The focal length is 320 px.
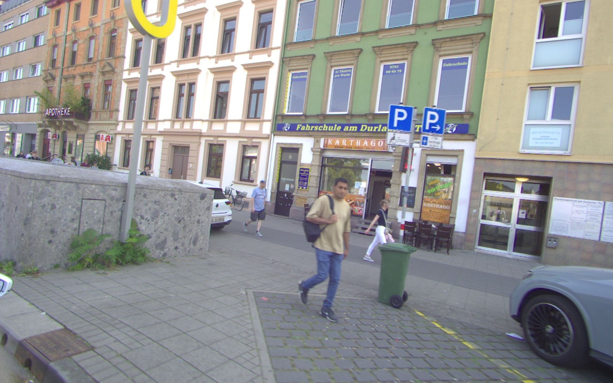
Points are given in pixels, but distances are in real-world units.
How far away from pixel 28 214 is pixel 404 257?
5089 millimetres

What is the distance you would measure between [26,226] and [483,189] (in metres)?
13.3

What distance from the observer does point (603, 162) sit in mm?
9582

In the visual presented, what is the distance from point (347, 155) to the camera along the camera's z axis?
14171 millimetres

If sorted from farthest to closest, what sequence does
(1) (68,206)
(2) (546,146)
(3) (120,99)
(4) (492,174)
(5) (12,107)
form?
(5) (12,107) → (3) (120,99) → (4) (492,174) → (2) (546,146) → (1) (68,206)

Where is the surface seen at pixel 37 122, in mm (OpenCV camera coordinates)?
(-24736, -6833, 28867)

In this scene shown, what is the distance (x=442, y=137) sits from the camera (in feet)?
17.8

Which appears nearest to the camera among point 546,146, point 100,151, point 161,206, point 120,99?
point 161,206

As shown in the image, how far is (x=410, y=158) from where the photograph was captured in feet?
39.1

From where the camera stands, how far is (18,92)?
1261 inches

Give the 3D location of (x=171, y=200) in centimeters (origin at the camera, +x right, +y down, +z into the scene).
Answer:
(-246, 1, 566)

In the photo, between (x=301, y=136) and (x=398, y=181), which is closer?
(x=398, y=181)

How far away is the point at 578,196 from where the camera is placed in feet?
32.5

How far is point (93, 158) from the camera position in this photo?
72.4ft

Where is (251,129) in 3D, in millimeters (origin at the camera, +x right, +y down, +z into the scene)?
(-3037, -3658, 16827)

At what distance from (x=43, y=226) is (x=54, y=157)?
30.4 m

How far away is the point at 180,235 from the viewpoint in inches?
232

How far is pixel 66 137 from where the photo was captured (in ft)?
88.6

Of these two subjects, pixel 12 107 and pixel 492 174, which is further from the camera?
pixel 12 107

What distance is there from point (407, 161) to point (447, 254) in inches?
139

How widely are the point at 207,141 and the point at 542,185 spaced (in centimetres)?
1670

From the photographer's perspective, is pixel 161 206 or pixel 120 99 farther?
pixel 120 99

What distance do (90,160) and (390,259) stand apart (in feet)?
78.7
